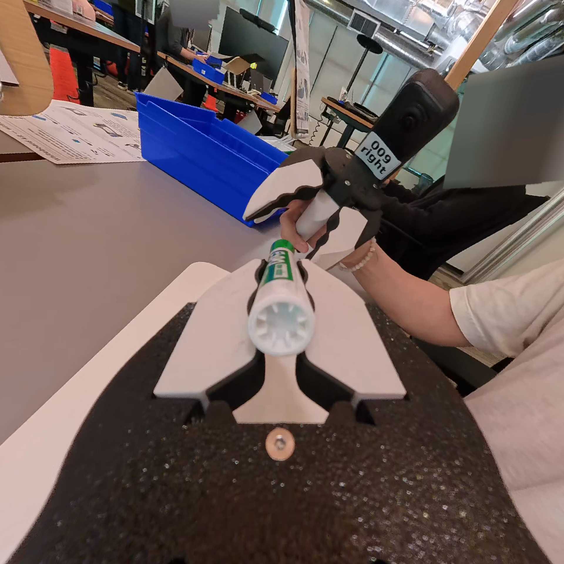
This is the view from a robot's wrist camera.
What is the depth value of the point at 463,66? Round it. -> 2.7 m
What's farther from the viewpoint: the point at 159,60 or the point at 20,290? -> The point at 159,60
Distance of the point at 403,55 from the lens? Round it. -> 4.8 m
